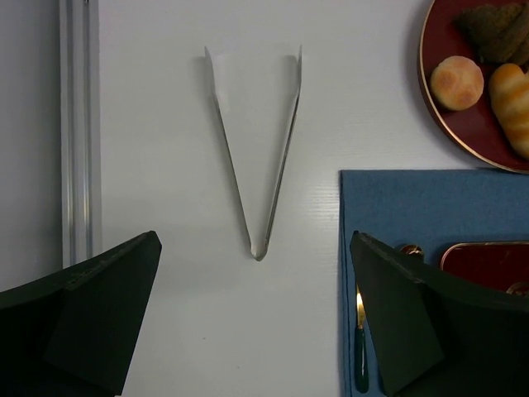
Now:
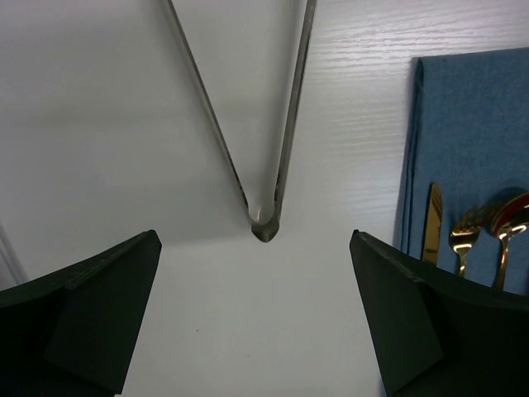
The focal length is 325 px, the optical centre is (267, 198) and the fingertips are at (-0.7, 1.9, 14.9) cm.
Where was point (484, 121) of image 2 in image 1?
[379, 204]
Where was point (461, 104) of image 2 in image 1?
[364, 193]
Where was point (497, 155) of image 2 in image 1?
[390, 223]
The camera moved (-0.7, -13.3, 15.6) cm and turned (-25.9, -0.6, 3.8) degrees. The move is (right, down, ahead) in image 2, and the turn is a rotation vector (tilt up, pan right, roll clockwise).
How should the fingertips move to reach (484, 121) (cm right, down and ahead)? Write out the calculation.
Same point in image 1: (379, 204)
Lens distortion: small
Corrected for the turn = (379, 204) rotated by (25.9, 0.6, -3.8) degrees = (390, 38)
Disparity in x = 390 - 484 = -94 px
Pixels from centre = 390 - 267 = 123 px
Depth = (focal length * move right - pixels from centre * move ahead) / disparity = (325 * (-0.7) - 123 * 15.6) / (-94) = (-227.5 - 1918.8) / (-94) = -2146.3 / (-94) = 22.8 cm
Right of the camera: about 15.4 cm
Down from the camera: about -5.5 cm
From the fingertips = (right, down, depth) - fingertips = (15.4, -5.5, 22.8) - (-0.7, 1.9, 14.9) = (16.1, -7.4, 7.9) cm
Between the fingers? no
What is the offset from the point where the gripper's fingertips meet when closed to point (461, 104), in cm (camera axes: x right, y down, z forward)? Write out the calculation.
Same point in image 1: (364, 193)
Lens distortion: small
Corrected for the turn = (364, 193) rotated by (25.9, 0.6, -3.8) degrees = (374, 26)
Disparity in x = 374 - 461 = -87 px
Pixels from centre = 374 - 267 = 107 px
Depth = (focal length * move right - pixels from centre * move ahead) / disparity = (325 * (-0.7) - 107 * 15.6) / (-87) = (-227.5 - 1669.2) / (-87) = -1896.7 / (-87) = 21.8 cm
Right of the camera: about 13.2 cm
Down from the camera: about -6.4 cm
From the fingertips = (right, down, depth) - fingertips = (13.2, -6.4, 21.8) - (-0.7, 1.9, 14.9) = (13.9, -8.3, 6.9) cm
Between the fingers? no
